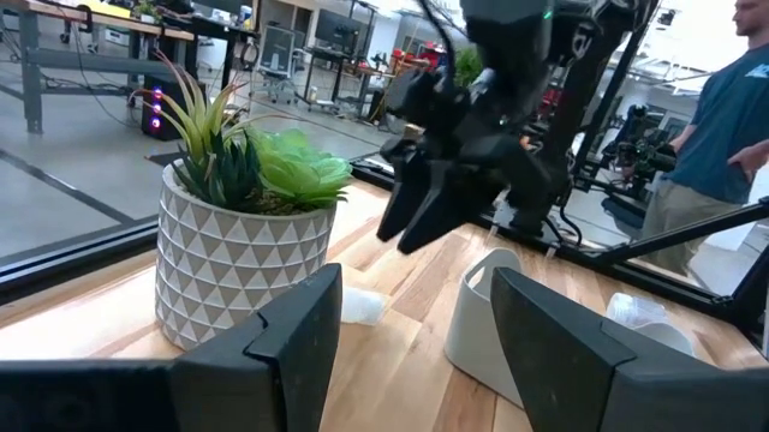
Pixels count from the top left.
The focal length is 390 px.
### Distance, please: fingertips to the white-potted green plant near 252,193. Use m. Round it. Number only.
0.19

